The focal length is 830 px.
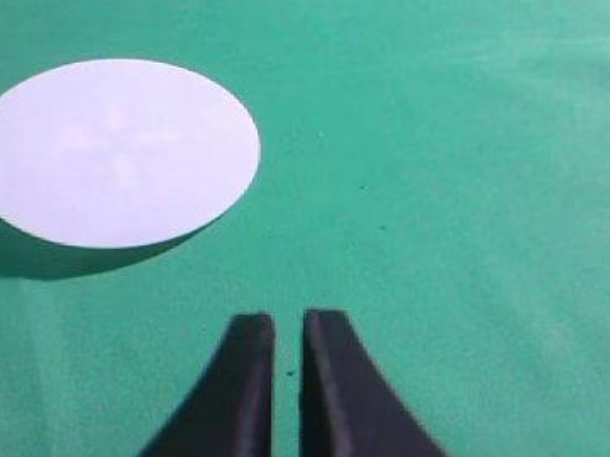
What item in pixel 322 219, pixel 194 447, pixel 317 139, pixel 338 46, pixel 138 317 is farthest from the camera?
pixel 338 46

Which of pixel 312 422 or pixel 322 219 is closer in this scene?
pixel 312 422

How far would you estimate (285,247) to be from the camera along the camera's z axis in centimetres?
30.5

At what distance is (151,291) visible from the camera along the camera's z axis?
0.961ft

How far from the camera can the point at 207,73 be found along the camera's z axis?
38.8 centimetres

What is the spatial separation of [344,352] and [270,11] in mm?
348

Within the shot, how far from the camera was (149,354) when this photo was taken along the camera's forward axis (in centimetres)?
27.4

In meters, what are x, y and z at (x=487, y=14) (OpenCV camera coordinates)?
(0.091, -0.107, 0.414)

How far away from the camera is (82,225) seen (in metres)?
0.308

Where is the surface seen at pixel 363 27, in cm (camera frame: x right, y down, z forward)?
(2.9, -10.0, 41.0)

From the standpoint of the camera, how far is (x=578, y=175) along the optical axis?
32.6 centimetres

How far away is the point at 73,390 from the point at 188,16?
22.8 centimetres

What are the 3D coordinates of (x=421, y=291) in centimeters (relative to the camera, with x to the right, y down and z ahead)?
(3.9, 2.1, 28.8)

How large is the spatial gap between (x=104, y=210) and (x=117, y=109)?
6.2 centimetres

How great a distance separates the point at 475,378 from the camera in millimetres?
263

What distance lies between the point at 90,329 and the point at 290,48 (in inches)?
7.14

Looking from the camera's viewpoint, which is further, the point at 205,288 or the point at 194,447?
the point at 205,288

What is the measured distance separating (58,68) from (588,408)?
0.848 ft

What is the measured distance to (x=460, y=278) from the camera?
0.292 m

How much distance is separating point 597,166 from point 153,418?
0.633ft

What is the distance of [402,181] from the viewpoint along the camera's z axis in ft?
1.076

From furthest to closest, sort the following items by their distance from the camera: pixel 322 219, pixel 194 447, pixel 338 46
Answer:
pixel 338 46, pixel 322 219, pixel 194 447
